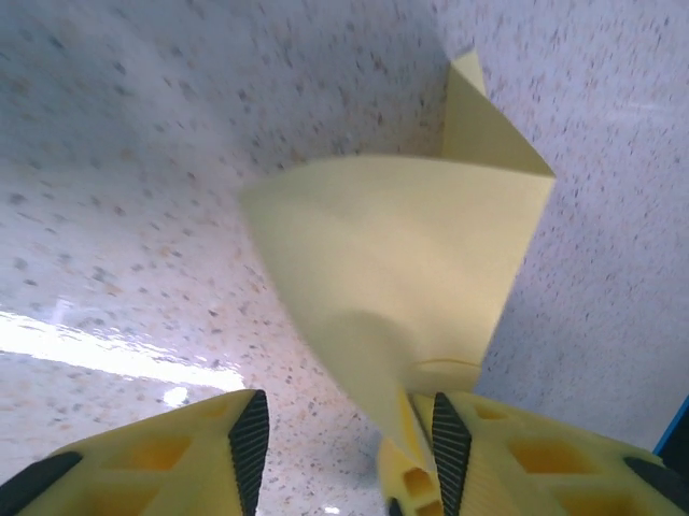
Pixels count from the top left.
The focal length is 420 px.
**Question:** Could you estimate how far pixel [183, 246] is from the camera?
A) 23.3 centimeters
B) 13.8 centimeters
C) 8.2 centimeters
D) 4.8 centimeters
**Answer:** B) 13.8 centimeters

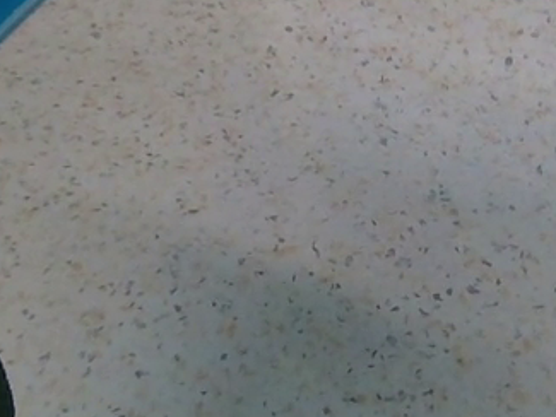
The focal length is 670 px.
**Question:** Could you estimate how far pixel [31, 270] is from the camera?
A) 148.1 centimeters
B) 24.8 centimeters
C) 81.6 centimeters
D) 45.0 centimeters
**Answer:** B) 24.8 centimeters

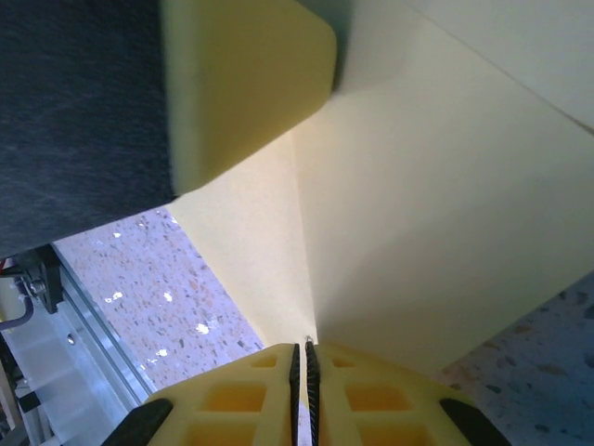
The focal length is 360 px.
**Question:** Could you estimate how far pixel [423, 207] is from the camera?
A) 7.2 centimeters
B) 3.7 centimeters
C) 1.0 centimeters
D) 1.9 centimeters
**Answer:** A) 7.2 centimeters

